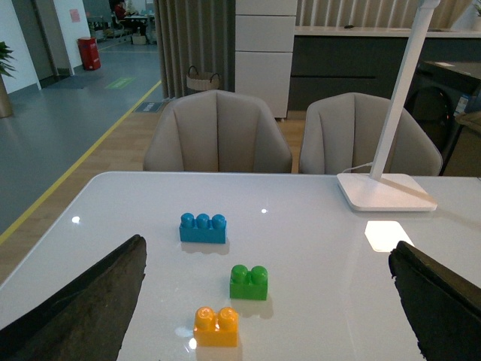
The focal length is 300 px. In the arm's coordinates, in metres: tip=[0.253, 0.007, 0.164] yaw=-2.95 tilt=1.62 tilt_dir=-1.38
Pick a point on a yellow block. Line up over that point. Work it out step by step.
Yellow block: at (216, 326)
Spot straight below the gripper: below the picture
Gap right in the picture ≈ -0.036 m
Gap up in the picture ≈ 0.202 m
Picture right, in the arm's axes = (cos(yaw), sin(yaw)) = (cos(-2.95), sin(-2.95)) = (-0.982, -0.190)
Picture up, in the arm's axes = (-sin(yaw), cos(yaw)) = (0.190, -0.982)
Move = gap right × picture right + gap up × picture up = -0.036 × (-0.982, -0.190) + 0.202 × (0.190, -0.982) = (0.074, -0.192) m
Goal = tip + move = (0.253, 0.007) + (0.074, -0.192) = (0.327, -0.185) m
Length of the move = √(0.074² + (-0.192)²) = 0.206 m
Lined up before moving (within 0.02 m)? 0.206 ≥ 0.02, so no
